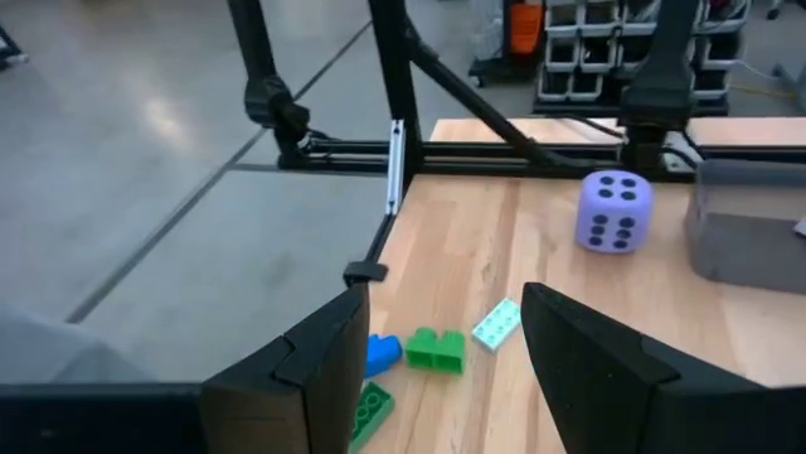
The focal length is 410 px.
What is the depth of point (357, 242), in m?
1.84
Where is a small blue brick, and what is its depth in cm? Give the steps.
Position in the image: (384, 352)
Edges: (382, 372), (384, 337)
Size in the image = sqrt((384 - 382)^2 + (372 - 337)^2) = 35 px
Real size: about 3.9 cm
Distance from the camera = focal length * real size / size in the image = 410 * 3.9 / 35 = 45.7 cm
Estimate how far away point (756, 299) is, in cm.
44.6
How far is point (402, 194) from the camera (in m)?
0.69
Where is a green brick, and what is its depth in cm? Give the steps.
Position in the image: (435, 353)
Edges: (406, 347), (463, 353)
Size in the image = sqrt((463 - 406)^2 + (353 - 347)^2) = 57 px
Real size: about 6.2 cm
Distance from the camera = focal length * real size / size in the image = 410 * 6.2 / 57 = 44.6 cm
